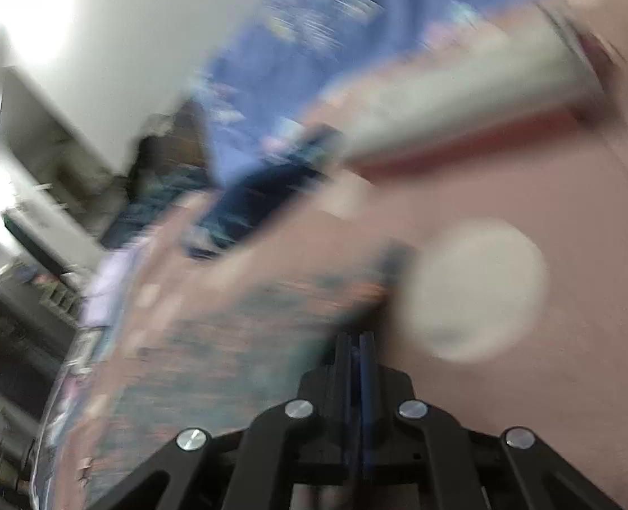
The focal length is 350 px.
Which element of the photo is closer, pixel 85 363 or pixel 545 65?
pixel 545 65

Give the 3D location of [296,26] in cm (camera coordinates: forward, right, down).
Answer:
(89.2, -7.1, -70.2)

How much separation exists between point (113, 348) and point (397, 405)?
87.2 centimetres

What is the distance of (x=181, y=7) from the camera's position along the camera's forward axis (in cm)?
106.2

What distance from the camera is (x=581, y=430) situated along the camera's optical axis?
0.08 meters

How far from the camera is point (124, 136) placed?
166.3 centimetres

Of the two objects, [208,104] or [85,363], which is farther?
[208,104]

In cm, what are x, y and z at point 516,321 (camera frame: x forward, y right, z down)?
(12.4, 8.4, 2.8)

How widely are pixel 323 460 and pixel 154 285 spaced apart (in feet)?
2.86

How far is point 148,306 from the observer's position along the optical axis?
30.20 inches

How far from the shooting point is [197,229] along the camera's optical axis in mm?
596

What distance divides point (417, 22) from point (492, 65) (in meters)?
0.72

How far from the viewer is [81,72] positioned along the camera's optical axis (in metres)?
1.41

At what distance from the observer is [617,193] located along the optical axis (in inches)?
4.47

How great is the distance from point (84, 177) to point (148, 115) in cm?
288.4

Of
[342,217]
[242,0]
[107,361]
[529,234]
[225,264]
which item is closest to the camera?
[529,234]

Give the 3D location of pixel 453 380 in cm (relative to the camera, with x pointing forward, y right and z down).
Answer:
(12.9, 5.7, 5.3)

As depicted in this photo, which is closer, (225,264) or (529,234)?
(529,234)

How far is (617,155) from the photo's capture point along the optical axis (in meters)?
0.12

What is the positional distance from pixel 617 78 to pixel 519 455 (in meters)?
0.27

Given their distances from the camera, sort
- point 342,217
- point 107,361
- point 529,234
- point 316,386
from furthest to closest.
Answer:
point 107,361
point 342,217
point 529,234
point 316,386

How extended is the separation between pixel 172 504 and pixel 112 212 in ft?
13.50

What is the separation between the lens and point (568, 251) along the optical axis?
0.401ft
